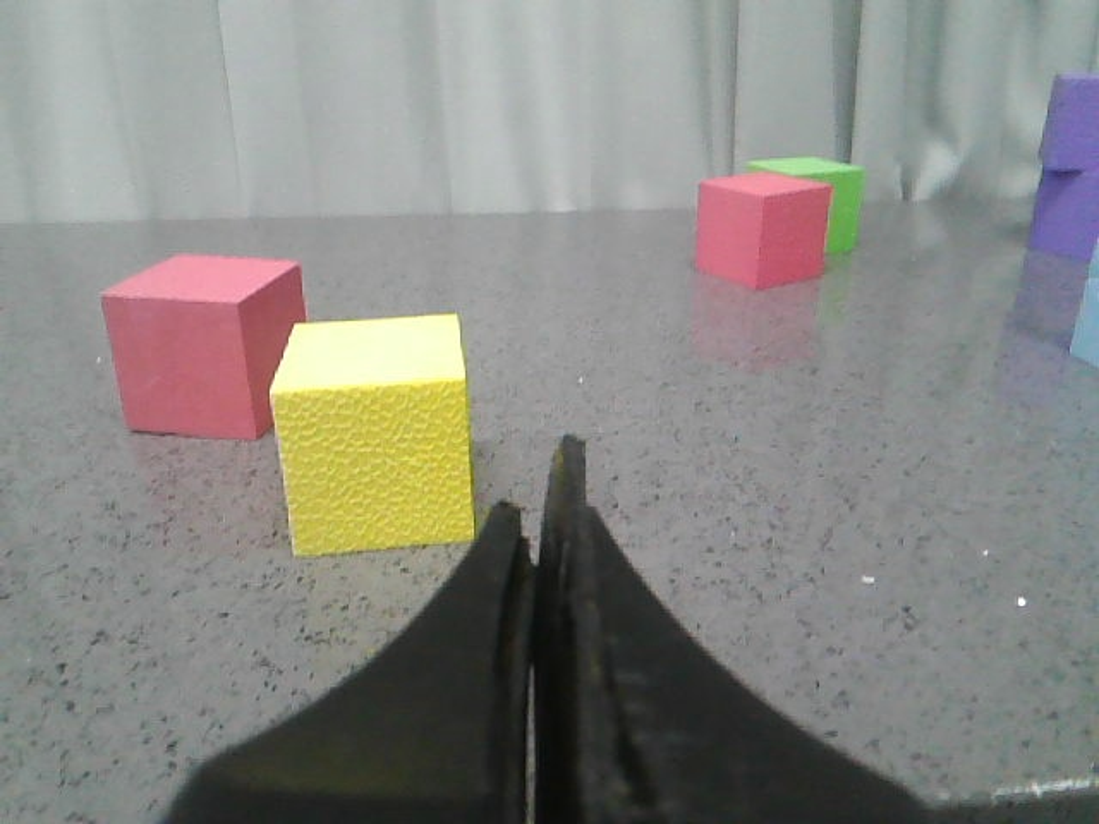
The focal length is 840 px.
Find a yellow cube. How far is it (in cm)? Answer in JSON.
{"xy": [373, 431], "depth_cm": 26.4}
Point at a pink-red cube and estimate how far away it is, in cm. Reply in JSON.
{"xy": [196, 345], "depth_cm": 34.5}
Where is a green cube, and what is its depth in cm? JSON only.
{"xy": [843, 210], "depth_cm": 61.2}
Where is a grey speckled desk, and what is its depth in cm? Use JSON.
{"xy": [826, 496], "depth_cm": 31.0}
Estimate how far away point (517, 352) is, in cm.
44.6
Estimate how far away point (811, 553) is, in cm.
27.8
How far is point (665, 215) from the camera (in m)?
0.757
